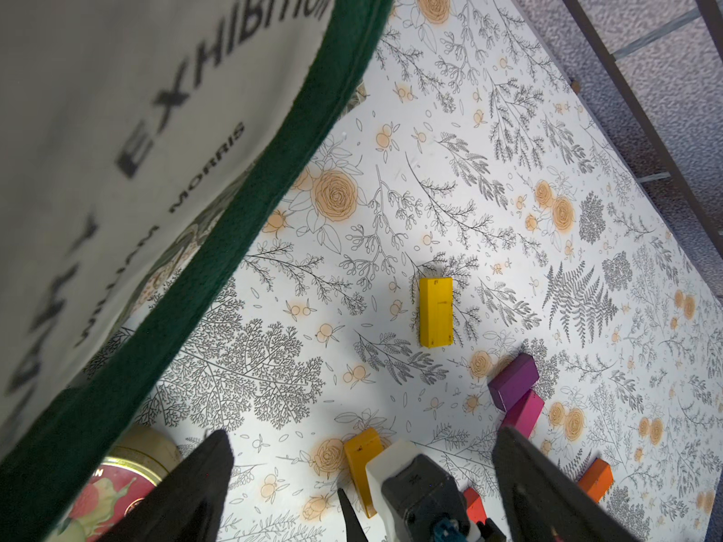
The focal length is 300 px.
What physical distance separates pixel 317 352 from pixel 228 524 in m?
0.130

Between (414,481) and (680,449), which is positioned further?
(680,449)

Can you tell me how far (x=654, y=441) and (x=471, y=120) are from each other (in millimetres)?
554

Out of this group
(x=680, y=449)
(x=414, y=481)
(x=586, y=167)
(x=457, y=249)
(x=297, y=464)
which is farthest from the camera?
(x=680, y=449)

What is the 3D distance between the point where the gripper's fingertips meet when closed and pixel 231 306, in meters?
0.158

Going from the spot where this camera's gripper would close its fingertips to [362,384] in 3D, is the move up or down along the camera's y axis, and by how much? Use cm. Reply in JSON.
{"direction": "down", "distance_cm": 4.2}

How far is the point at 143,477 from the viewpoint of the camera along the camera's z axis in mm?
167

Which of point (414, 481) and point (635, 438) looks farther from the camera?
point (635, 438)

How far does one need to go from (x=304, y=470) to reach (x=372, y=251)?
177 millimetres

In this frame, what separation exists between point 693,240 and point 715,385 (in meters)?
0.269

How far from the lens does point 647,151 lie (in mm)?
434

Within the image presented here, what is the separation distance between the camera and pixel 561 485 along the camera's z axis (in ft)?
0.231

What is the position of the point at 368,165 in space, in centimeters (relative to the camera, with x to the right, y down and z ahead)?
(0.6, -8.5, 26.2)

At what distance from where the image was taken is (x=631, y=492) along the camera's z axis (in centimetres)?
45.7

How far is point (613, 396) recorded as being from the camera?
43.0 cm

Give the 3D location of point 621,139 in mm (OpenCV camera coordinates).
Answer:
(373, -177, 439)

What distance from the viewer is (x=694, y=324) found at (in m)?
0.528

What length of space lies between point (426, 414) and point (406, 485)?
15.2 cm

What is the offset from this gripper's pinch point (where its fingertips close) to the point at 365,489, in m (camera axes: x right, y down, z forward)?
(0.004, 0.117, 0.154)

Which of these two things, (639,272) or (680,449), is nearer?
(639,272)

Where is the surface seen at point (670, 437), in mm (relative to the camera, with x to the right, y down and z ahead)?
(506, 257, 503)

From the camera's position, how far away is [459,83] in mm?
300

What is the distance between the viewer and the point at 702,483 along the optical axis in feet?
1.842

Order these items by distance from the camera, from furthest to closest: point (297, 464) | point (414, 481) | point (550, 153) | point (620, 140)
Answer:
point (620, 140)
point (550, 153)
point (297, 464)
point (414, 481)

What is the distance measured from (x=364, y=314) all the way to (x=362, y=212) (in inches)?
3.24

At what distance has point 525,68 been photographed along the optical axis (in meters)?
0.338

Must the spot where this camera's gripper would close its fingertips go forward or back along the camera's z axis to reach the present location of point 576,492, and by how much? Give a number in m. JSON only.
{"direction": "back", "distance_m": 0.027}
